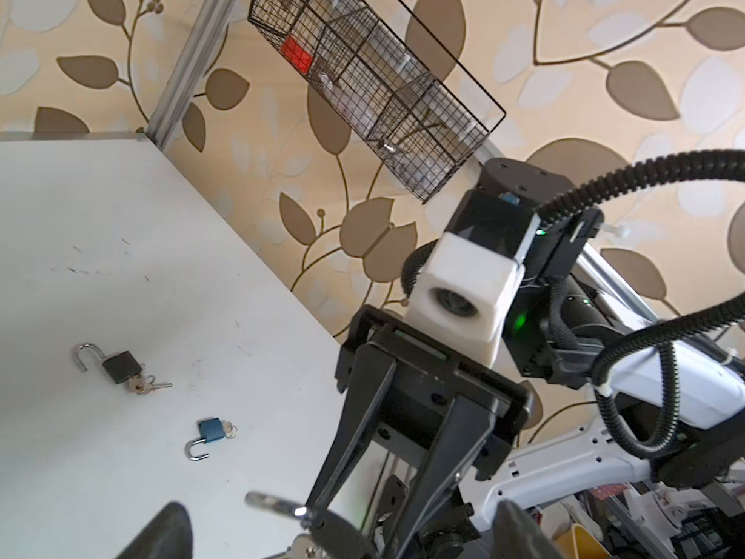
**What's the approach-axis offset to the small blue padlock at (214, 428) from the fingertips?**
Roughly 30.9 cm ahead of the tips.

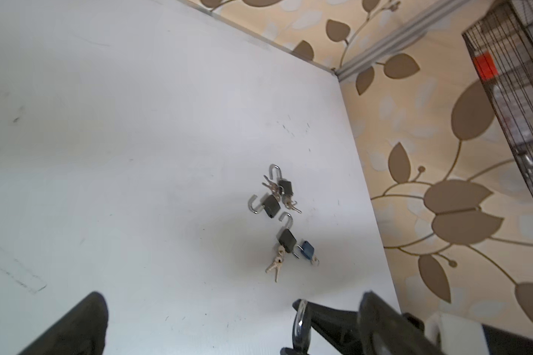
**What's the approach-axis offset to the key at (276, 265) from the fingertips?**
Roughly 26.0 cm ahead of the tips.

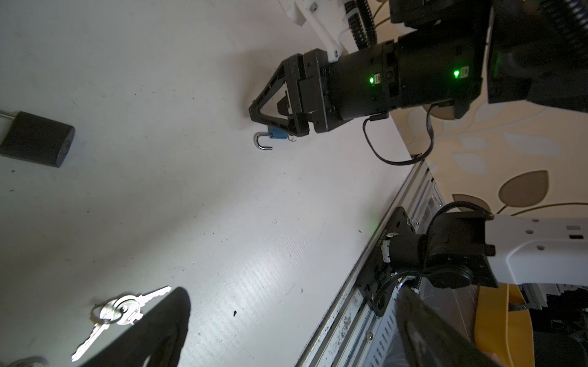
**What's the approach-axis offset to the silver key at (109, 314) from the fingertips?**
Roughly 4.0 cm ahead of the tips.

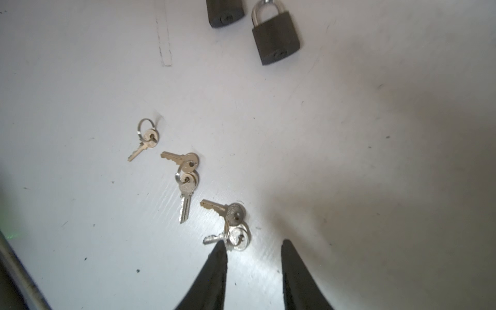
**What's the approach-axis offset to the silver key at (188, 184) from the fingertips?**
Roughly 6.1 cm ahead of the tips.

